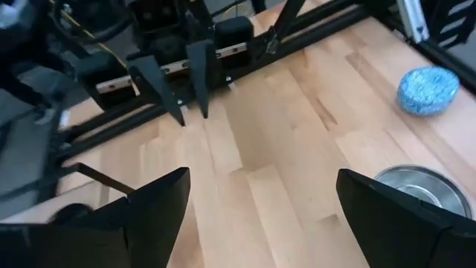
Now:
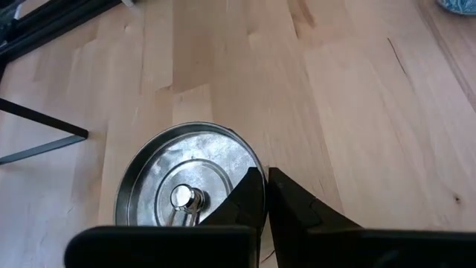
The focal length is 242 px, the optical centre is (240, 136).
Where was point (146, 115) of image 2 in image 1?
[227, 191]
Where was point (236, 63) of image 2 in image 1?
[290, 149]
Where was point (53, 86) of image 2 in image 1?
[122, 177]
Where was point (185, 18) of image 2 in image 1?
[239, 119]
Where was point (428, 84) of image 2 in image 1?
[413, 153]
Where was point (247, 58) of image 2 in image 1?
[297, 145]
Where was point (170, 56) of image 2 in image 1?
[235, 147]
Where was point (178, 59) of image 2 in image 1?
[243, 148]
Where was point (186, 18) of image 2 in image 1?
[240, 120]
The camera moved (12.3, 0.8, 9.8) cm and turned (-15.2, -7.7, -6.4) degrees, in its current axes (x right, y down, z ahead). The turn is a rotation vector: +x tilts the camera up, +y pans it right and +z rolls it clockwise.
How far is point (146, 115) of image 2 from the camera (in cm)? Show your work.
Match in image 1: (227, 191)
Lens distortion: small
With the camera's turn undone = (227, 191) rotated by (15.2, 7.7, 6.4) degrees = (257, 126)
Parallax in x = 257 - 146 = 111 px
Pixels from centre = 257 - 240 = 17 px
Depth = (focal length * move right - pixels from centre * move ahead) / parallax = (242 * 12.3 - 17 * 9.8) / 111 = (2976.6 - 166.6) / 111 = 2810 / 111 = 25.3 cm
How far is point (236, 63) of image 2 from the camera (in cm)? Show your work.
Match in image 1: (290, 149)
Lens distortion: small
With the camera's turn undone = (290, 149) rotated by (15.2, 7.7, 6.4) degrees = (328, 91)
Parallax in x = 328 - 236 = 92 px
Pixels from centre = 328 - 240 = 88 px
Depth = (focal length * move right - pixels from centre * move ahead) / parallax = (242 * 12.3 - 88 * 9.8) / 92 = (2976.6 - 862.4) / 92 = 2114.2 / 92 = 23.0 cm
